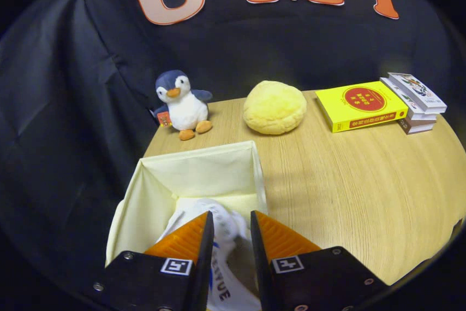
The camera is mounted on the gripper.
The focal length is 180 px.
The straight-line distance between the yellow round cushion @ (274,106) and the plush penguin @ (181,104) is 24.7 centimeters.
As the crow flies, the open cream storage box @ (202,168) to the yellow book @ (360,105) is 44.7 centimeters.
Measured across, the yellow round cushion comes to 14.9 centimeters.
